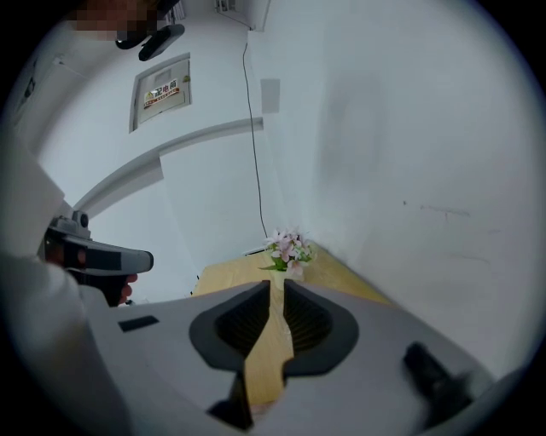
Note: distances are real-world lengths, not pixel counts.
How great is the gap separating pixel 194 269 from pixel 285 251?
0.898 metres

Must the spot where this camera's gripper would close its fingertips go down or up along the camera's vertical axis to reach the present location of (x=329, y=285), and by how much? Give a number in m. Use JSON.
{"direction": "down", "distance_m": 0.180}

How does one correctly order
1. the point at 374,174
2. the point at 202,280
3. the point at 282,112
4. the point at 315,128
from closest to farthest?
the point at 374,174 → the point at 315,128 → the point at 202,280 → the point at 282,112

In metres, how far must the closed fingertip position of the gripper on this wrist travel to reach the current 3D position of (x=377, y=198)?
0.334

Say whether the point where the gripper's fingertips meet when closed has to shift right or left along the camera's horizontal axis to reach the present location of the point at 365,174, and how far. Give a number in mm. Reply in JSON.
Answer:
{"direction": "right", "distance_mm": 249}

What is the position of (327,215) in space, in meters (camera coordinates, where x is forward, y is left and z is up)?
(0.534, -0.228, 0.004)

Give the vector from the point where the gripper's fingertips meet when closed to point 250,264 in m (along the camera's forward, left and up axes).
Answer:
(0.516, 0.114, -0.187)

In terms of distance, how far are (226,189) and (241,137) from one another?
0.341 metres

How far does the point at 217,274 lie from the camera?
57.2cm

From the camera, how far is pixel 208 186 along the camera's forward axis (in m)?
0.733

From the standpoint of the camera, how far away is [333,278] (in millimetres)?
416

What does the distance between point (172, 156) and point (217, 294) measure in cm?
92.7

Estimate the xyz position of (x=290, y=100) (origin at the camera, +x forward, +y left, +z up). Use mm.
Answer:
(510, -80, 582)

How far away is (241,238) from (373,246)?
0.728m

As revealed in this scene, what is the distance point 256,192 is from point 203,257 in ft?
1.895

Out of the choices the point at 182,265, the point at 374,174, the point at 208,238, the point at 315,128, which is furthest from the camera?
the point at 182,265

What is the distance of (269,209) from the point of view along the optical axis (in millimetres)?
845

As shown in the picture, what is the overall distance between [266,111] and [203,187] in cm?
60.9

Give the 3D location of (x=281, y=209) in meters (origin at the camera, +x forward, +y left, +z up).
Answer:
(0.863, -0.045, 0.046)

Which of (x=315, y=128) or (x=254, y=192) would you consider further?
(x=254, y=192)

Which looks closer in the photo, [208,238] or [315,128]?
[315,128]

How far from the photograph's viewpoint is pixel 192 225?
0.751 metres

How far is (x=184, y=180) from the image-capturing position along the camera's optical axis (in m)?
0.690

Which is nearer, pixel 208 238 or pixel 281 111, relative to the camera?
pixel 281 111

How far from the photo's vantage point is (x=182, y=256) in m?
0.861

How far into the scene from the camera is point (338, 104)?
0.928ft

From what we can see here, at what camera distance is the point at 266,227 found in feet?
2.839
